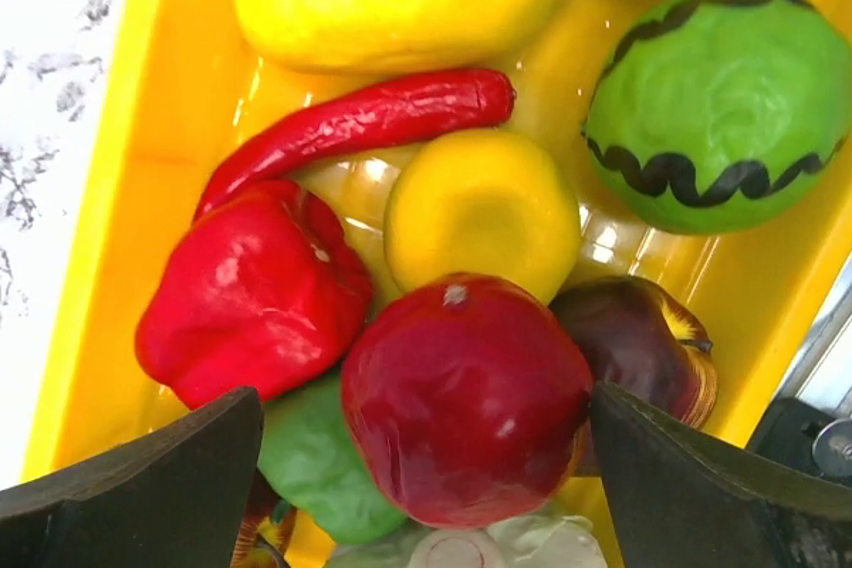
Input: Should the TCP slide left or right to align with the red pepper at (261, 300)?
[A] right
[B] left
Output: [B]
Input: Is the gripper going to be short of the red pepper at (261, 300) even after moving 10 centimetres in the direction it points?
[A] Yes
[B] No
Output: [B]
